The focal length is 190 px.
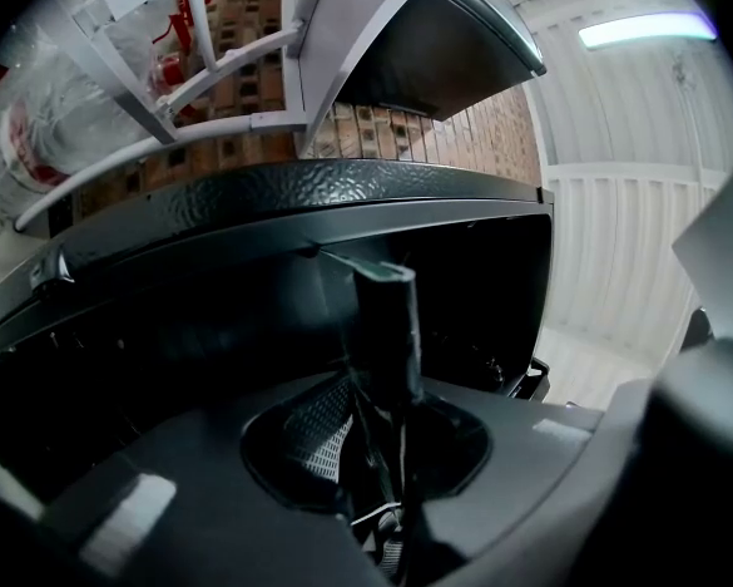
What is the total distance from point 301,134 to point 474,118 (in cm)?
80.5

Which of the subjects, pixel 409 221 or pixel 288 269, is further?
pixel 288 269

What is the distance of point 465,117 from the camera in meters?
0.55

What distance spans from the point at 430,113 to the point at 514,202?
577mm

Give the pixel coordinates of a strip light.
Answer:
[650,28]

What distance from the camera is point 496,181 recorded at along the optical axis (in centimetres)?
12.1

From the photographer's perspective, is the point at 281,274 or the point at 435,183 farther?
the point at 281,274

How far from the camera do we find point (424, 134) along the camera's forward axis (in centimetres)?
49.7

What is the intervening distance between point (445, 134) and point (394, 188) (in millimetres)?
746

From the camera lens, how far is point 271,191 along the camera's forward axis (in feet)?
0.19

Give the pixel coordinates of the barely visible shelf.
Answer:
[444, 59]

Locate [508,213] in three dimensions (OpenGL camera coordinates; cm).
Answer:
(12.3, 6.6, -13.4)

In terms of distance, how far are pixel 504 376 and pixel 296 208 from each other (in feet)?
1.44

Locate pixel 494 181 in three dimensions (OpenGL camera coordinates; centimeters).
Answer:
(10.2, 8.7, -11.9)

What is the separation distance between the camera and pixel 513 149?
746mm

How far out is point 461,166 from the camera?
1.961 feet

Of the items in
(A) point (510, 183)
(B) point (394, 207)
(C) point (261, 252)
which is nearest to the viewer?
(C) point (261, 252)

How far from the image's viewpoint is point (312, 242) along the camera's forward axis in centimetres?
6.9

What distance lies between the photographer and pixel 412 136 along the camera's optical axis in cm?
48.1
